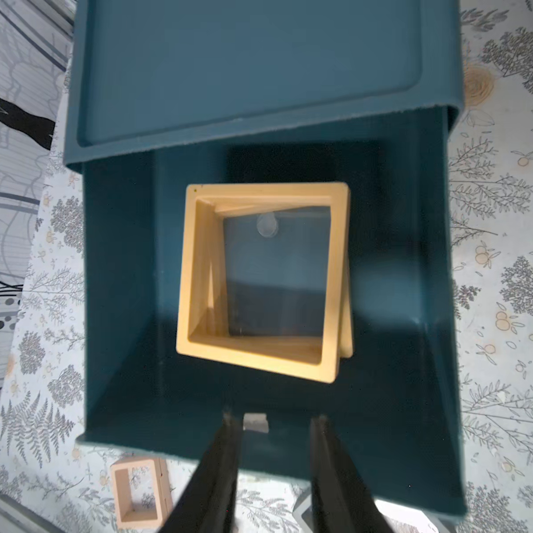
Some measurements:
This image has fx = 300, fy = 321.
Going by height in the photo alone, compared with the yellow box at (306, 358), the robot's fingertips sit lower.
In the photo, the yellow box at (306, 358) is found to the right of the gripper.
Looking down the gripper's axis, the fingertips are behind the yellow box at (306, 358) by 0.05 meters.
